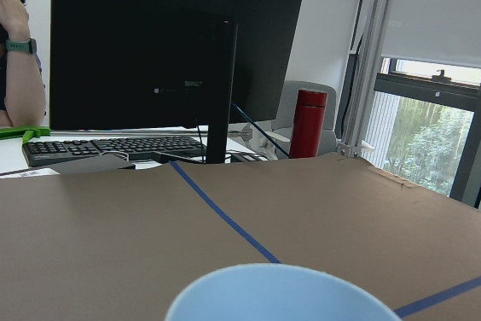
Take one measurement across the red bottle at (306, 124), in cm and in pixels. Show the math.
Real size ≈ 6.1 cm
Endpoints: (293, 123), (322, 127)
Size in pixels = sqrt((322 - 293)^2 + (127 - 123)^2) = 29 px
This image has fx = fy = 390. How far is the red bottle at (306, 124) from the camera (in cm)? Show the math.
Depth = focal length * real size / size in pixels = 390 * 6.1 / 29 = 82.0 cm
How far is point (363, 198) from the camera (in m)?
0.59
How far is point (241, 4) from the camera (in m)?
0.76
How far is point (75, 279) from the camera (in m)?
0.33
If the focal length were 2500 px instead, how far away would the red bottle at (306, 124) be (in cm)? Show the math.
Depth = focal length * real size / size in pixels = 2500 * 6.1 / 29 = 525.9 cm
